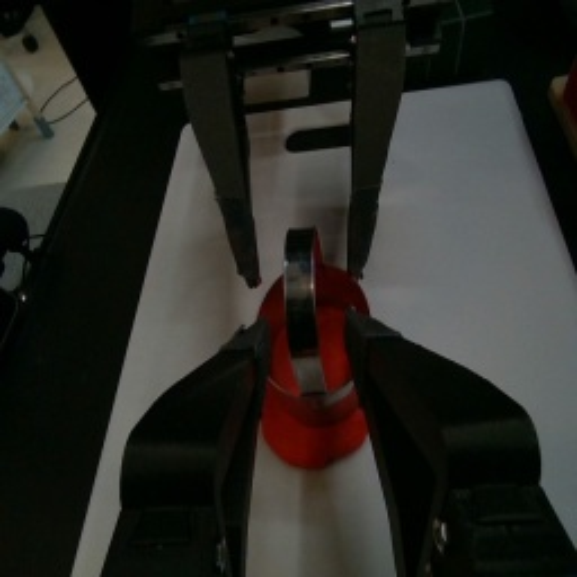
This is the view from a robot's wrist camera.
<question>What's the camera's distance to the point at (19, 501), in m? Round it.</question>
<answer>0.19</answer>
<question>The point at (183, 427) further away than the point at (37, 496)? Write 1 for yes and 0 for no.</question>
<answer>0</answer>
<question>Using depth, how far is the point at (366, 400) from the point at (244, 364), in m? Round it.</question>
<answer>0.05</answer>
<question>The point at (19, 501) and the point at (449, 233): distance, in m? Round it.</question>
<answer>0.27</answer>
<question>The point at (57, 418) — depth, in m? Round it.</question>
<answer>0.21</answer>
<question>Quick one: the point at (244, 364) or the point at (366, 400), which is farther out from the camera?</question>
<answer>point at (366, 400)</answer>
